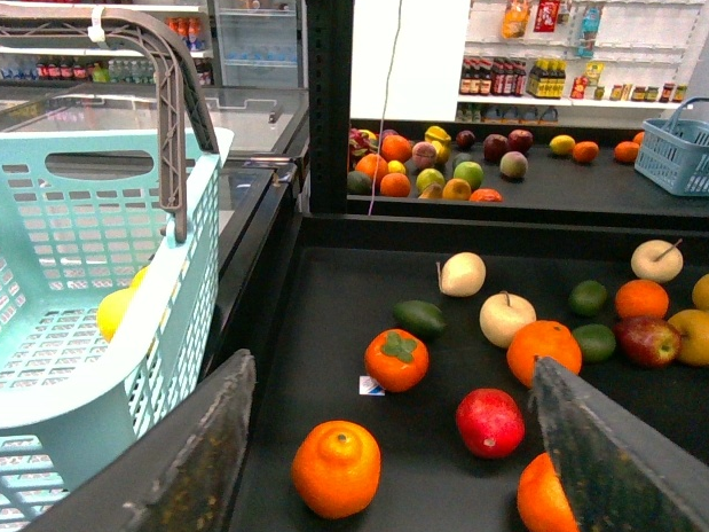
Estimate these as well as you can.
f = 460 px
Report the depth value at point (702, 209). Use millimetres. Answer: about 1270 millimetres
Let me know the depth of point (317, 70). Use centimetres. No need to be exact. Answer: about 83 centimetres
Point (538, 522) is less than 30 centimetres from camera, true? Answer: no
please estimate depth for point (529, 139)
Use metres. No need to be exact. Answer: about 1.60 metres
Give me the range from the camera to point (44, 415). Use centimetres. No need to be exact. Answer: about 16 centimetres
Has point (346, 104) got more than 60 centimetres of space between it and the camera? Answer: yes
